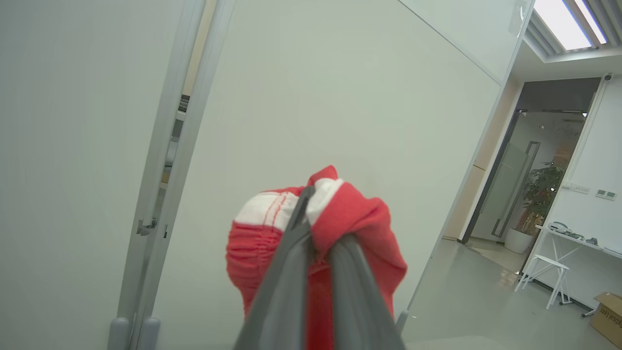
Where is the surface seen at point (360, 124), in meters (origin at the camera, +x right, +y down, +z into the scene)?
(0.148, -0.147, 0.705)

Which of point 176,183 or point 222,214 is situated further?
point 222,214

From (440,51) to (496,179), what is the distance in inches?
158.62

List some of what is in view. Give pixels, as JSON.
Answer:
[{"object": "clothing", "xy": [362, 219]}]

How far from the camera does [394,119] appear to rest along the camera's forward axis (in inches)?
29.41

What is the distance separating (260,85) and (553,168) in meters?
5.22

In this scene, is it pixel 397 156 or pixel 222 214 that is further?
pixel 397 156

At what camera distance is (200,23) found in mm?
498

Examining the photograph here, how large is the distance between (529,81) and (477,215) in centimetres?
222.7

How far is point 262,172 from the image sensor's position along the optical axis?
62.8 cm

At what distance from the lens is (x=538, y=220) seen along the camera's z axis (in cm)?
383.1

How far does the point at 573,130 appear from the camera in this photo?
3601 millimetres

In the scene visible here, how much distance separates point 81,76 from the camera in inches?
17.21

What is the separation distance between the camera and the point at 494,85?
0.89 meters

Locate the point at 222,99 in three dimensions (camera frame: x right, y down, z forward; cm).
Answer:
(-20.3, -17.3, 54.8)

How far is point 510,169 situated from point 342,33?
458.4cm

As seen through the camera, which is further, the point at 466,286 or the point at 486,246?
the point at 486,246

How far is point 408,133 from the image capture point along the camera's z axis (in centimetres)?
78.4
